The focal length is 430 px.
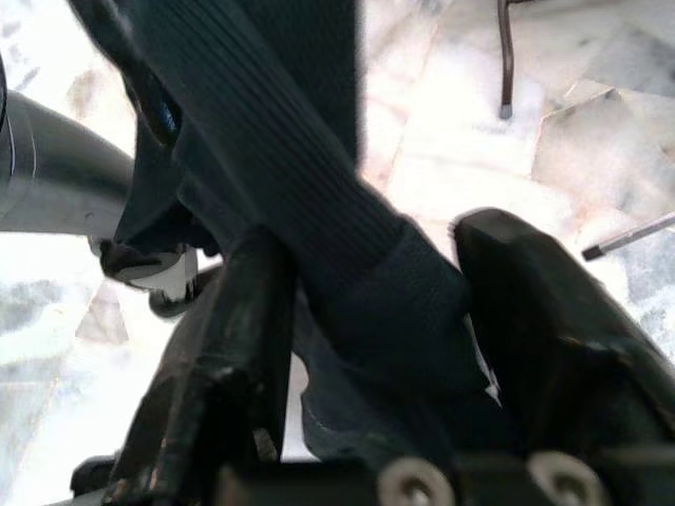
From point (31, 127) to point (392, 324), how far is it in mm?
286

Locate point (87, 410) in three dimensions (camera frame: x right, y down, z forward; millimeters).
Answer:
(-438, 275, 746)

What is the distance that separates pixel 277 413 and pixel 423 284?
3.2 cm

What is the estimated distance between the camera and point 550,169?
35.98 inches

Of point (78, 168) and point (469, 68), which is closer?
point (78, 168)

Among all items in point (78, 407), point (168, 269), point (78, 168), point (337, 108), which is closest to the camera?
point (337, 108)

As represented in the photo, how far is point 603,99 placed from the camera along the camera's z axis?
97.7cm

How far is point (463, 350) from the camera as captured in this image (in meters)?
0.080

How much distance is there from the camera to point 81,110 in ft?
3.097

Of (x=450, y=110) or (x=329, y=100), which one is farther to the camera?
(x=450, y=110)

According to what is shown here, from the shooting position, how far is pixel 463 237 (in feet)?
0.272

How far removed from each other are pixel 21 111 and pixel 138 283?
9.86 inches

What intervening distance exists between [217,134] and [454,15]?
3.914 feet

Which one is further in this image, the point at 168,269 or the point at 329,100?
the point at 168,269

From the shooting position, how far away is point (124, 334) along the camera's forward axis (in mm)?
790

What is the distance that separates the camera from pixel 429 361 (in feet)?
0.261

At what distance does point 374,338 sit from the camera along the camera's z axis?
7.8cm

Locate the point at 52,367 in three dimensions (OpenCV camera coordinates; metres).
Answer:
(-0.516, 0.206, 0.770)

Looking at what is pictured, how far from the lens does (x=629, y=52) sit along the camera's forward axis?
1.026m

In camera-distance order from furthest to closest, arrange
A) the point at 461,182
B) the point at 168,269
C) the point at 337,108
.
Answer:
the point at 461,182 > the point at 168,269 > the point at 337,108

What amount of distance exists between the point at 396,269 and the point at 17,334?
0.950 metres

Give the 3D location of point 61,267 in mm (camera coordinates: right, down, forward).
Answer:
(-541, 29, 833)

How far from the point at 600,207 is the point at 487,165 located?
0.247 metres
